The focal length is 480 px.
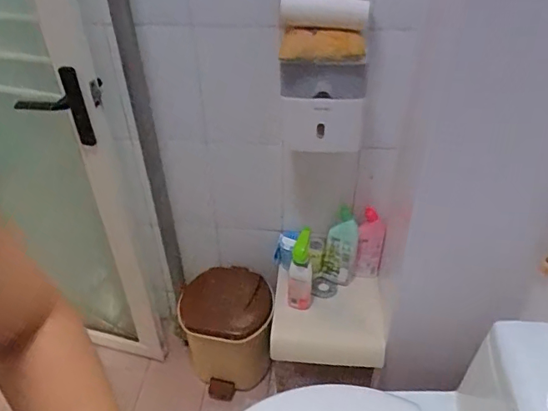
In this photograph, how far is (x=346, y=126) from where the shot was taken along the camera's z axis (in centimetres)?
103.1

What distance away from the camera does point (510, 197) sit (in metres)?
1.117

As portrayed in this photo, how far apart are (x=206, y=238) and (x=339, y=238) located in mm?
382

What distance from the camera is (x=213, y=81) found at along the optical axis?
1.094m

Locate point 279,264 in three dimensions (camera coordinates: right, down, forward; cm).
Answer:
(1.5, 17.4, 139.3)

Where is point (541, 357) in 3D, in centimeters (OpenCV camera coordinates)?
(52.1, 29.6, 91.7)

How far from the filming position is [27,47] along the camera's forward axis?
0.919 m

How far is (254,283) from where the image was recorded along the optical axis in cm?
141.3

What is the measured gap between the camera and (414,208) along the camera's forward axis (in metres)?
1.223

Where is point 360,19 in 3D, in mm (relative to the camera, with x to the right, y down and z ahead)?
(156, -333, 849)

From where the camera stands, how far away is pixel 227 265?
1.427 metres

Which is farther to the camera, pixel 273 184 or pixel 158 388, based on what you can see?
pixel 158 388

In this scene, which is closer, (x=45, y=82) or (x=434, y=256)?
(x=45, y=82)

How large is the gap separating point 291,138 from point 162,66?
0.340 m

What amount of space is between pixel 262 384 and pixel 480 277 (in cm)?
67.9

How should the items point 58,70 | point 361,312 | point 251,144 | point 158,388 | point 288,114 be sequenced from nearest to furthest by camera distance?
point 58,70 → point 288,114 → point 251,144 → point 361,312 → point 158,388

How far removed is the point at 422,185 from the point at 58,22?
86.8 cm

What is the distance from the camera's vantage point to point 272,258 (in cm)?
138.8

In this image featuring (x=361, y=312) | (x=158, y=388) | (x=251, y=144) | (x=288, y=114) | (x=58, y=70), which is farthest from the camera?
(x=158, y=388)

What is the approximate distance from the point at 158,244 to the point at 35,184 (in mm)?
419

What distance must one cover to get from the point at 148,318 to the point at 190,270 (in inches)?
8.58

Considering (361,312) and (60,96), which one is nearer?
(60,96)

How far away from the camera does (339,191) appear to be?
3.913 ft
